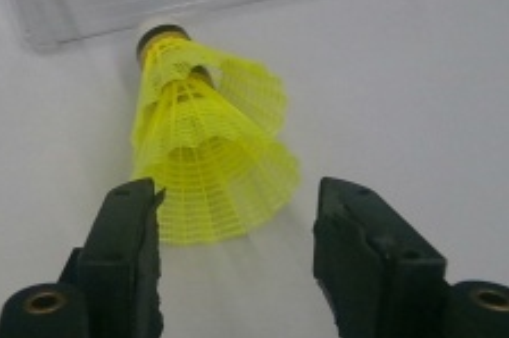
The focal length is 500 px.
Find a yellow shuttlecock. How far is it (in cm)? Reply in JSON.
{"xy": [210, 153], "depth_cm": 21.6}
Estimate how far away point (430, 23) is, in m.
0.29
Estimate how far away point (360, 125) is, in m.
0.25
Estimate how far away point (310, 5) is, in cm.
28.3
